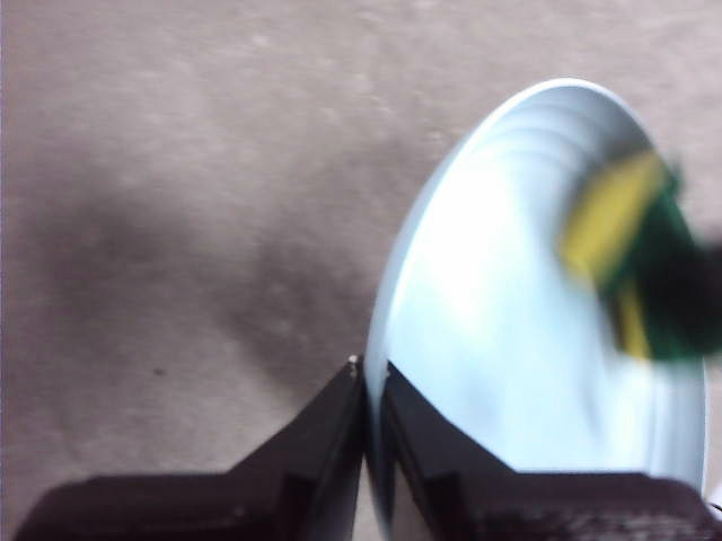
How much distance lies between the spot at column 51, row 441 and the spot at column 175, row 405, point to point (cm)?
Between the spot at column 51, row 441 and the spot at column 175, row 405, the distance is 5.3cm.
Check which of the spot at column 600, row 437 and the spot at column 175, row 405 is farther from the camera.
Of the spot at column 600, row 437 and the spot at column 175, row 405, the one farther from the camera is the spot at column 175, row 405.
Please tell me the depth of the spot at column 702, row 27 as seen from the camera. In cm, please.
From the viewpoint of this photo, the spot at column 702, row 27 is 50.8cm away.
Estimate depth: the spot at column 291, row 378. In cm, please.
Measured from the camera, the spot at column 291, row 378 is 27.1cm away.
